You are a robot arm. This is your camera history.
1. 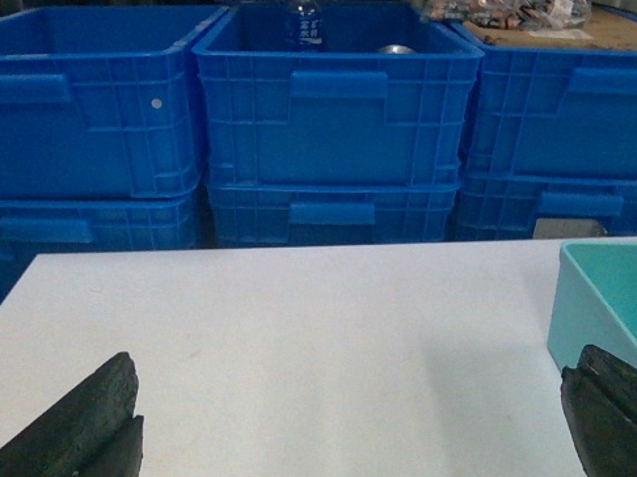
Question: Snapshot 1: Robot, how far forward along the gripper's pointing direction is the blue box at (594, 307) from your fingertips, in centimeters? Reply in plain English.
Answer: The fingertips would come level with the blue box at (594, 307) after a forward move of 22.2 cm.

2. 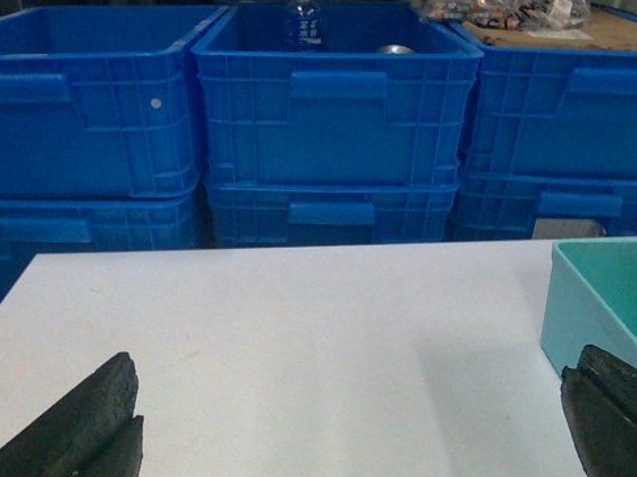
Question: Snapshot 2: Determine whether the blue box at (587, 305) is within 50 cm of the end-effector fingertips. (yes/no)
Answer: Yes.

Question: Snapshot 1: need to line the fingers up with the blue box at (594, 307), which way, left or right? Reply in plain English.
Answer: Horizontally, the blue box at (594, 307) is offset from the gripper to the right.

